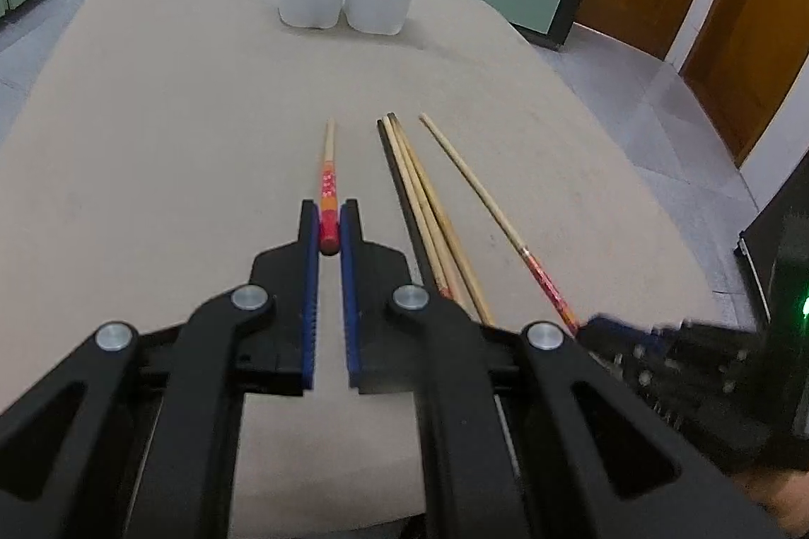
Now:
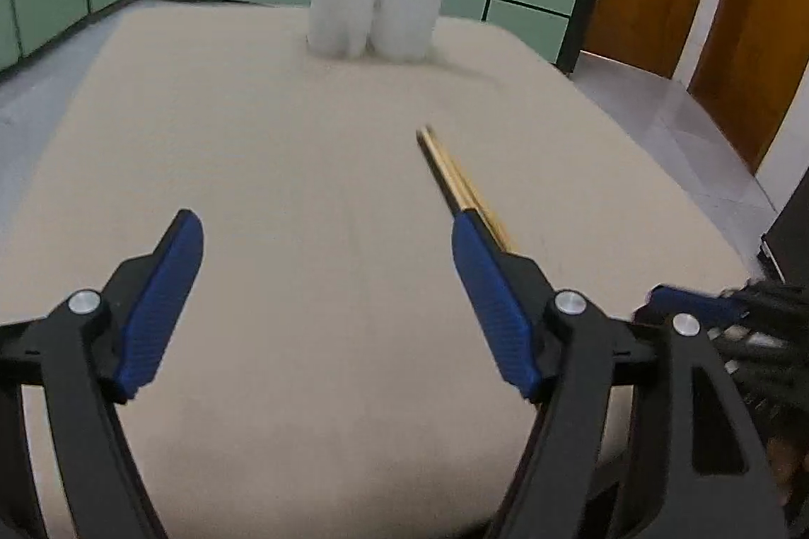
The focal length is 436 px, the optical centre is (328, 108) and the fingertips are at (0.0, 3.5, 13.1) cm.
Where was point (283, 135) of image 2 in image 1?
[242, 113]
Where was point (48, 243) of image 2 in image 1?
[6, 219]
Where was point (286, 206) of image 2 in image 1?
[236, 187]
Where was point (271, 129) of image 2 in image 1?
[230, 106]
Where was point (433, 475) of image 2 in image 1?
[351, 467]
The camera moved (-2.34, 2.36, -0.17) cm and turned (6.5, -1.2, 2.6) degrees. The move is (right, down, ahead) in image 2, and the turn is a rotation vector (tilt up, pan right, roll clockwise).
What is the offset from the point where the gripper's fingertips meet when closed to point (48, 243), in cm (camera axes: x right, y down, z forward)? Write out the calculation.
In image 1: (6, 219)
Lens distortion: too large to triangulate
Depth by eye ≈ 21.7 cm
Right of the camera ≈ -17.1 cm
Down from the camera ≈ 8.3 cm
From the fingertips = (right, down, depth) - fingertips = (-17.1, 8.3, 21.7) - (0.0, 3.5, 13.1) = (-17.1, 4.8, 8.6) cm
Is that point where the fingertips would close? no
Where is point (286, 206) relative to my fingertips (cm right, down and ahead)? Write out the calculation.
In image 1: (236, 187)
Lens distortion: small
Without the rotation = (236, 187) rotated by (-6.5, 1.2, -2.6) degrees = (248, 243)
Disparity in x = 248 - 286 = -38 px
Pixels from centre = 248 - 328 = -80 px
Depth = (focal length · move right - pixels from centre · move ahead) / disparity = (436 · (-2.34) - (-80) · (-0.17)) / (-38) = (-1020.24 - 13.6) / (-38) = -1033.84 / (-38) = 27.2 cm
Right of the camera = (x - centre x) · depth / focal length = (286 - 328) · 27.2 / 436 = -2.6 cm
Down from the camera = (y - centre y) · depth / focal length = (206 - 108) · 27.2 / 436 = 6.1 cm
From the fingertips = (right, down, depth) - fingertips = (-2.6, 6.1, 27.2) - (0.0, 3.5, 13.1) = (-2.6, 2.6, 14.1) cm
Is that point where the fingertips would close? no
